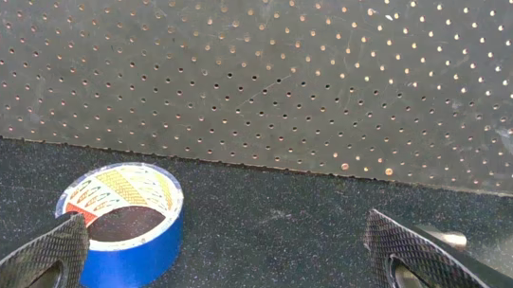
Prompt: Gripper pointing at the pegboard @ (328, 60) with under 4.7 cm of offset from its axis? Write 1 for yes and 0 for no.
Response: 0

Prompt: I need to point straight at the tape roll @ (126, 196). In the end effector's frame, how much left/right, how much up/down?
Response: left: 3.7 in, down: 4.8 in

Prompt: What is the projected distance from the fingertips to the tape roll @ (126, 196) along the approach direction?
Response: 5.6 in

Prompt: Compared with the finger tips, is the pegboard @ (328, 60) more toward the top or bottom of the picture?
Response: top

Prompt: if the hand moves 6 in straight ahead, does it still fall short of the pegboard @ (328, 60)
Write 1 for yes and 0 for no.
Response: 1

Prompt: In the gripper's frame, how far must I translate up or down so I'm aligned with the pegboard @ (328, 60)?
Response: down: 0.9 in

